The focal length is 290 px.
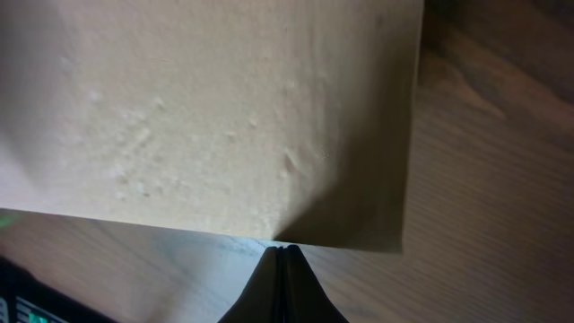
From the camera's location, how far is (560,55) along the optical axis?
0.147 m

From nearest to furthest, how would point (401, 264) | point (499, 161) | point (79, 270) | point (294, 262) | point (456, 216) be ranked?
point (294, 262) < point (499, 161) < point (456, 216) < point (401, 264) < point (79, 270)

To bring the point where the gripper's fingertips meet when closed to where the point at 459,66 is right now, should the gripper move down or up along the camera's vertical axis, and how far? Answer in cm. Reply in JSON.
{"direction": "up", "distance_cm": 8.6}

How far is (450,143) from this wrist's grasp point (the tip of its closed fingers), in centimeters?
13.8

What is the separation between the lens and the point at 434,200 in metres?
0.193

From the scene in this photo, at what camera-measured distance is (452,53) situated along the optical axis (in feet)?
0.516

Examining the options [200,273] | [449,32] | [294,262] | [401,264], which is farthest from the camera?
[200,273]

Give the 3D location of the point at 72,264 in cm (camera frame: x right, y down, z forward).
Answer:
(-22.9, 11.3, 31.2)

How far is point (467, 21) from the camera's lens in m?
0.150

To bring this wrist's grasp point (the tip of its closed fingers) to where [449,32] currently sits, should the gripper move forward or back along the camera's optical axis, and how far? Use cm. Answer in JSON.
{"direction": "forward", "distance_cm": 5.9}

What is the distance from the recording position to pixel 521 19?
145mm

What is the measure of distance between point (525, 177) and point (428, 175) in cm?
5.4

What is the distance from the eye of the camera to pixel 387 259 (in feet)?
0.722

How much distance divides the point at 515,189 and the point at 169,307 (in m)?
0.322

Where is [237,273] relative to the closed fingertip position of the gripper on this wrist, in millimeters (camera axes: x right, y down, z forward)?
(-42, 67, 166)

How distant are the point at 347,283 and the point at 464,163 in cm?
12.9

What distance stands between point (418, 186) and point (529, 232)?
0.077 meters

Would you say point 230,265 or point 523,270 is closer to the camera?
point 523,270

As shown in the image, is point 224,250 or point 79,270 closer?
point 224,250

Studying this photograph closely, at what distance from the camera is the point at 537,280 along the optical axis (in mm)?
199

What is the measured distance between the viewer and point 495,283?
0.208m

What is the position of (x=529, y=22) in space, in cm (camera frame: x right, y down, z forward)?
(12.3, -6.9, 14.5)

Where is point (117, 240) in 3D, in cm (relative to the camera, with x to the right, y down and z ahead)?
(-16.2, 7.7, 28.0)

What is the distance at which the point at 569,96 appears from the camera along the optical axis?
15.3cm

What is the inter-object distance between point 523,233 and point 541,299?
58 mm

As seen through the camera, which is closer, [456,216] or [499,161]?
[499,161]

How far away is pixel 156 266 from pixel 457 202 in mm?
267
